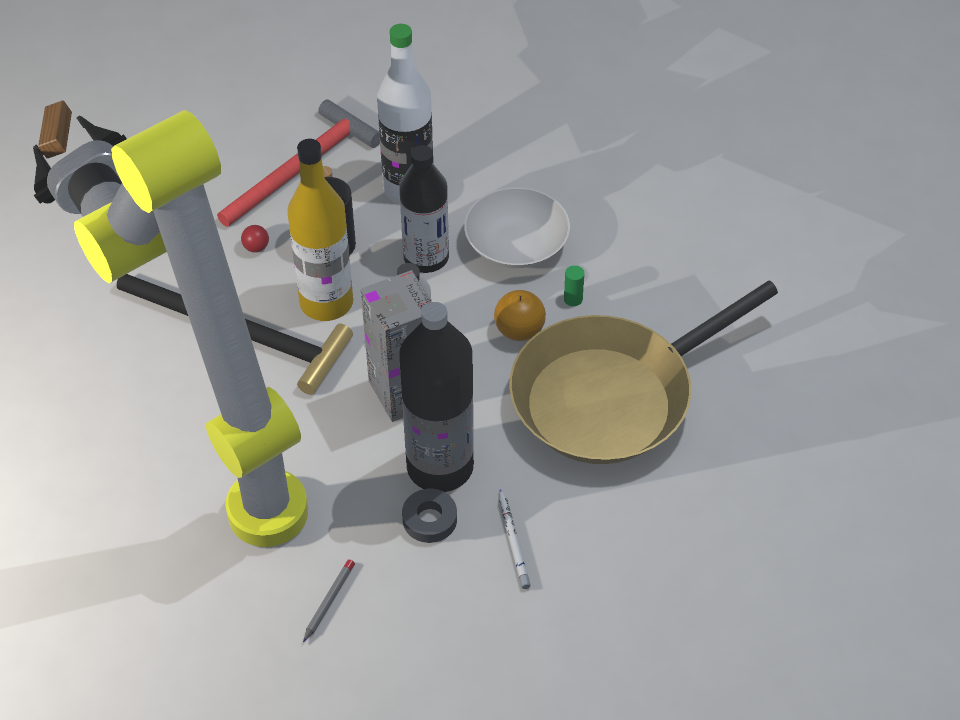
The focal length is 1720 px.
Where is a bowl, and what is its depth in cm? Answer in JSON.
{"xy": [517, 227], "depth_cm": 249.5}
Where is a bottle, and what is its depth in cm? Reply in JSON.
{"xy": [319, 240], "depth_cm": 226.2}
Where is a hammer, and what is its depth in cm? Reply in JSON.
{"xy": [258, 333], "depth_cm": 234.8}
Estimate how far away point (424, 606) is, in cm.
211.0
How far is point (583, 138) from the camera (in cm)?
261.4
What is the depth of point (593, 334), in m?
2.35
